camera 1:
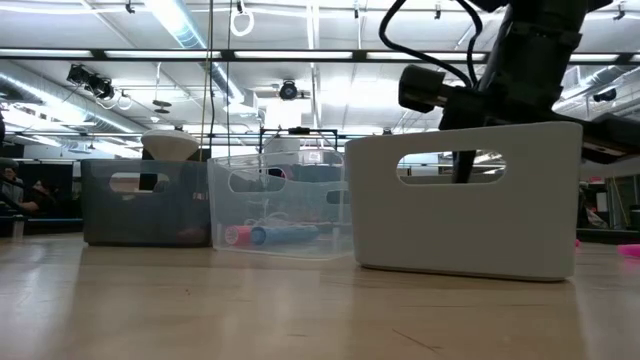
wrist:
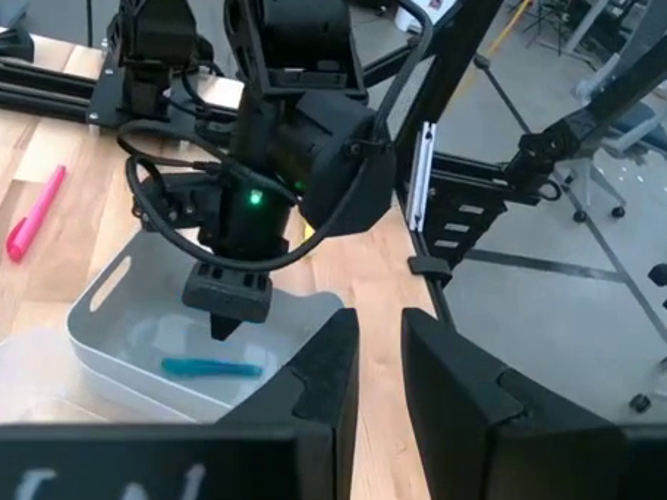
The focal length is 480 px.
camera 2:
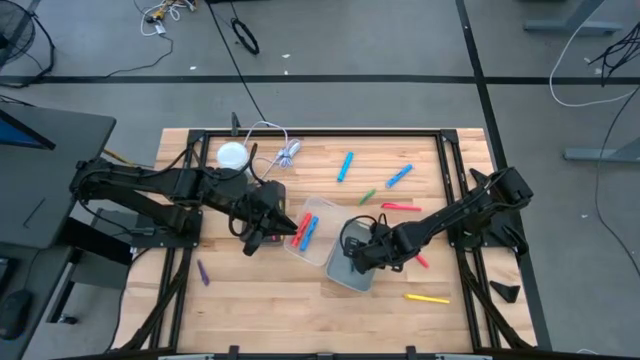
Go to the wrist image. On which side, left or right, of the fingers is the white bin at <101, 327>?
left

